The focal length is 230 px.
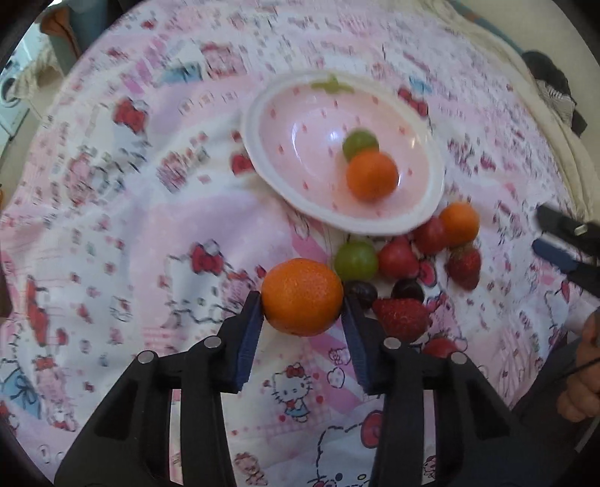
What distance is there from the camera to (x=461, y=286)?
174 mm

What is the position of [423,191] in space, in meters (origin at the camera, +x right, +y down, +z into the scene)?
(0.116, -0.047, 0.195)

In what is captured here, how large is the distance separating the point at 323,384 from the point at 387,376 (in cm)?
7.2

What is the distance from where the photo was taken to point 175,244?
0.14 m

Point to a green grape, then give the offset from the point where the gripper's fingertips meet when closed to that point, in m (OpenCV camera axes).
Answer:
(360, 141), offset (0.053, -0.123, 0.057)

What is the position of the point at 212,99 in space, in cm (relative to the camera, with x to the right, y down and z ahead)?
(-8.6, -13.7, 18.3)

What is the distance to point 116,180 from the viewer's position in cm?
14.7

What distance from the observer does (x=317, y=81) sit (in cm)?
21.2

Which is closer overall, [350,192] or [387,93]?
[350,192]

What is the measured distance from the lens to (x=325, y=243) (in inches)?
6.65

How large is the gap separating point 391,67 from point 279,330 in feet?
1.21

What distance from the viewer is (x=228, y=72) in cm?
18.8

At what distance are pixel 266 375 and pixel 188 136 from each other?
0.20 m

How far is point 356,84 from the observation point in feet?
0.72

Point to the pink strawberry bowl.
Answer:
(263, 112)

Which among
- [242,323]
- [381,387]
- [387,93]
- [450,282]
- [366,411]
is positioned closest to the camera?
[381,387]

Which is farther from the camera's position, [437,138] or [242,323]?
[437,138]

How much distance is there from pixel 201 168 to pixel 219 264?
0.272 feet

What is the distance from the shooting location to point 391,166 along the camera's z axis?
17.0 cm
